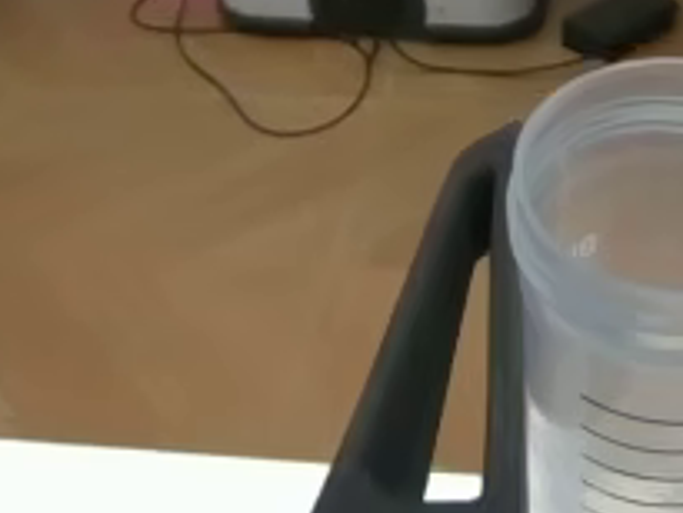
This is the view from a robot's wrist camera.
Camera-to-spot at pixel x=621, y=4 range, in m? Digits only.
1.84
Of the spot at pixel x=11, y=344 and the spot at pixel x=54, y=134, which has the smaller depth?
spot at pixel x=11, y=344
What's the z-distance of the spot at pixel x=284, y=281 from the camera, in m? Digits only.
1.48
